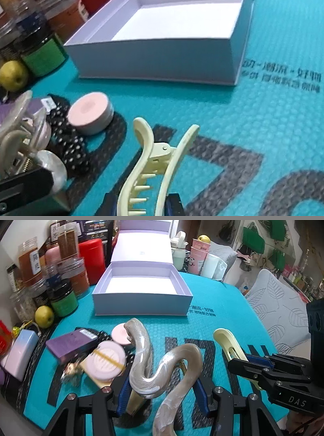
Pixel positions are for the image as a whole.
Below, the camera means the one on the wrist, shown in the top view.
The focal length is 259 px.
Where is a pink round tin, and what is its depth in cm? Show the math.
Pixel: (91, 113)
Edges: (72, 125), (110, 102)
Apparent size = √((110 − 72)² + (125 − 102)²) = 44 px
Physical size ≈ 4.8 cm
Distance = focal length × physical size ÷ apparent size = 259 × 4.8 ÷ 44 = 28.3 cm
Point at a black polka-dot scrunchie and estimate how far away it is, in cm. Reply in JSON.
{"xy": [69, 144], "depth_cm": 25.3}
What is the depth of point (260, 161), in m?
0.20
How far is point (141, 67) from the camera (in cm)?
29.7
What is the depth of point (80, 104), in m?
0.29
